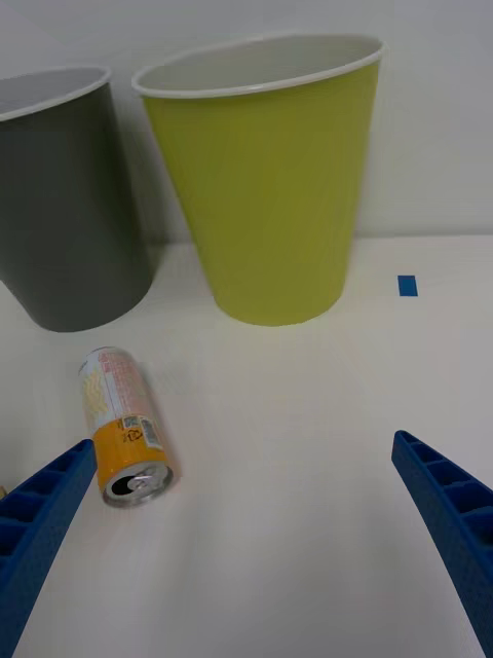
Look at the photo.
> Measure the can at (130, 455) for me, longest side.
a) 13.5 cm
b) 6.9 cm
a
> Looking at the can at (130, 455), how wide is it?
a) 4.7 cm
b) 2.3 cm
a
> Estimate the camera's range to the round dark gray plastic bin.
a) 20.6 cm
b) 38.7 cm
b
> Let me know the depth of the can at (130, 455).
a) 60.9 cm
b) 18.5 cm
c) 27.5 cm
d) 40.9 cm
c
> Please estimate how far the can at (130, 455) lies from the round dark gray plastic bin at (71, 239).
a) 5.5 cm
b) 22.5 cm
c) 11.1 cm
b
